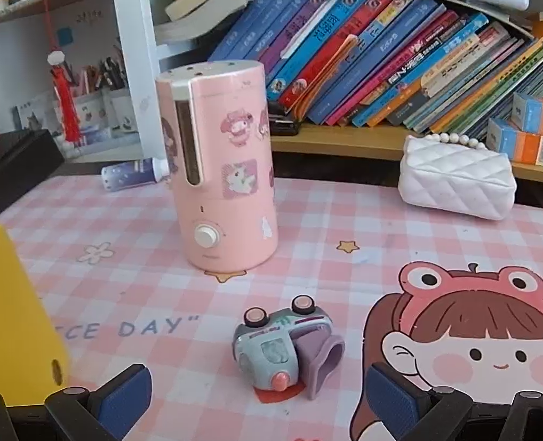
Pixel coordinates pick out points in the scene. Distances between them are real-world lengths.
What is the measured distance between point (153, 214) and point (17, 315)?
0.247 meters

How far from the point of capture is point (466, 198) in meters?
0.365

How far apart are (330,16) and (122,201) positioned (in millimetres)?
348

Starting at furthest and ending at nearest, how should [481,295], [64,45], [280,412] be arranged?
[64,45] > [481,295] > [280,412]

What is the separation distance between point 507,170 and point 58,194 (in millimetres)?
564

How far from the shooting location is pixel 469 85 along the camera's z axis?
45.3cm

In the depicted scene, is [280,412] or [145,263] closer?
[280,412]

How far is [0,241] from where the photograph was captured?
18.5 centimetres

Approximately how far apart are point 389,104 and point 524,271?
28.4cm

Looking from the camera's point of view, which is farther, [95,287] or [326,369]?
[95,287]

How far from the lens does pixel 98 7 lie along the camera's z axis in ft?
2.353

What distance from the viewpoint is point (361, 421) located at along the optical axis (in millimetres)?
203

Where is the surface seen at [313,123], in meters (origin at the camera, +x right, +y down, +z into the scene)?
(0.059, -0.137, 0.546)

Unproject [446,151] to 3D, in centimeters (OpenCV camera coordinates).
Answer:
(18.3, -7.7, 38.9)

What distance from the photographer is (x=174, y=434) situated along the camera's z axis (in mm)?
200

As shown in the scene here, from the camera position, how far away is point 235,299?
30.1 centimetres

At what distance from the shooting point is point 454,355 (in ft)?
0.779

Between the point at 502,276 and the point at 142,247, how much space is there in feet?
1.100

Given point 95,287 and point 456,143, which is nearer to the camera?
point 95,287

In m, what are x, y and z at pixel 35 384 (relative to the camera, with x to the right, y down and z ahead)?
(-0.134, 0.089, 0.182)

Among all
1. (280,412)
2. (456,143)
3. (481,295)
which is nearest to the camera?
(280,412)

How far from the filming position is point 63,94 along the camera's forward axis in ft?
1.626

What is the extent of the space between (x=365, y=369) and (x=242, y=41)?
0.441m
